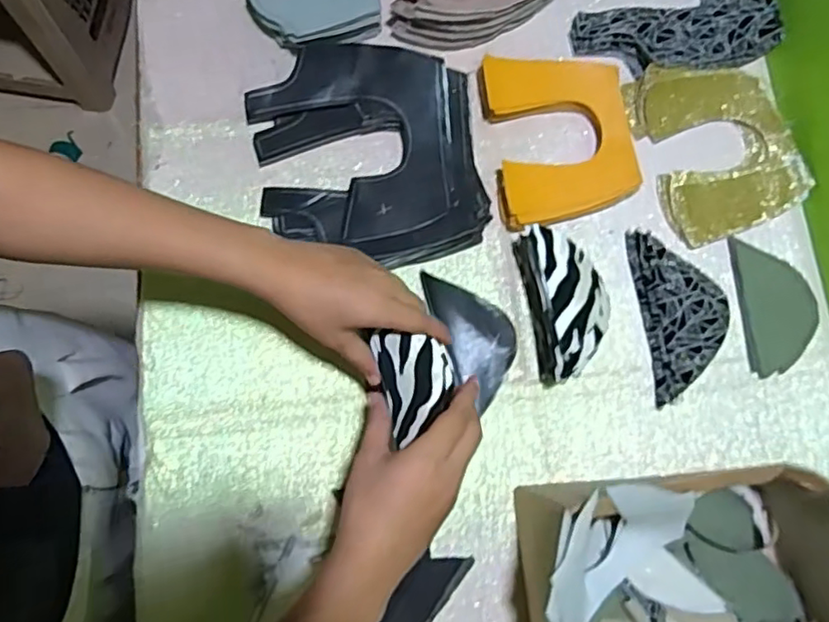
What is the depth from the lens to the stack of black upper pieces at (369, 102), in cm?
55.0
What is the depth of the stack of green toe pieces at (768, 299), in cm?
54.6
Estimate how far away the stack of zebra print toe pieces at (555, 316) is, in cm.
51.7
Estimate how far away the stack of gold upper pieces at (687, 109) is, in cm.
56.8
